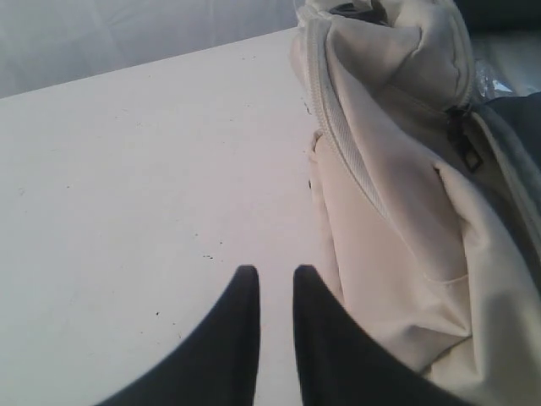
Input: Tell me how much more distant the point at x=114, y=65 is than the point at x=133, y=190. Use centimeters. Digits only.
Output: 32.6
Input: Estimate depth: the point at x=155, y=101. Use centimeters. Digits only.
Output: 58.9
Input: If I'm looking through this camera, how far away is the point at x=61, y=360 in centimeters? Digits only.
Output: 30.0
